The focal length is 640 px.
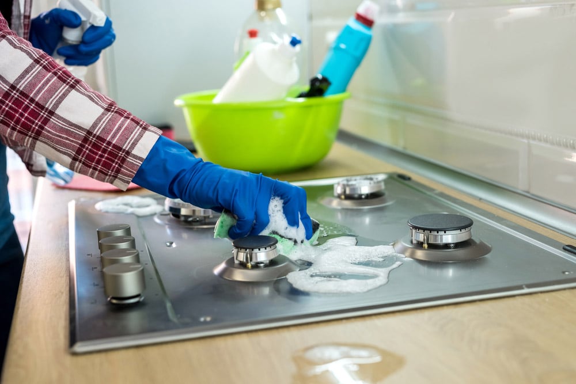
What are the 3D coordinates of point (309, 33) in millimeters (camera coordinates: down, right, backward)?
(-478, 63, -1934)

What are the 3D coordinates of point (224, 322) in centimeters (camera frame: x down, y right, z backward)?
(13, -6, -63)

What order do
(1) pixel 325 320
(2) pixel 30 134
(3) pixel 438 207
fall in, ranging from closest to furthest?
(1) pixel 325 320 < (2) pixel 30 134 < (3) pixel 438 207

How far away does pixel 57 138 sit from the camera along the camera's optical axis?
81cm

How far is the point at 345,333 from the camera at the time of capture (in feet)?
2.02

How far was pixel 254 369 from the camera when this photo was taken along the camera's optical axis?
0.56 meters

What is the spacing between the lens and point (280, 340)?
607 millimetres

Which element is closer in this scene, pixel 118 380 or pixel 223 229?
pixel 118 380

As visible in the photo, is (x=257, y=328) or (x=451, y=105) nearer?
(x=257, y=328)

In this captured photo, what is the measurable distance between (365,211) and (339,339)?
1.58 ft

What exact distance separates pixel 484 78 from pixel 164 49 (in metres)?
0.93

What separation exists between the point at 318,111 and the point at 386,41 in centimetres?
30

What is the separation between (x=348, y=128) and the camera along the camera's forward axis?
181 centimetres

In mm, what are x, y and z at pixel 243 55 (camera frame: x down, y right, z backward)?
(-336, -110, -1577)

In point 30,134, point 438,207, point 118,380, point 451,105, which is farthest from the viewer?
point 451,105

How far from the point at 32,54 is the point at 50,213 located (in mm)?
401

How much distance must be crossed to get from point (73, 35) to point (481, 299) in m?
0.96

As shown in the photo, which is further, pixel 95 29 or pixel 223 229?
pixel 95 29

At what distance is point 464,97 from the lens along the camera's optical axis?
1.21 m

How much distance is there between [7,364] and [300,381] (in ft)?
0.87

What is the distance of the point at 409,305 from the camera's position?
667mm

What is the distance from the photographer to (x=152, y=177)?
0.85 meters

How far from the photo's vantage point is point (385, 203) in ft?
3.61
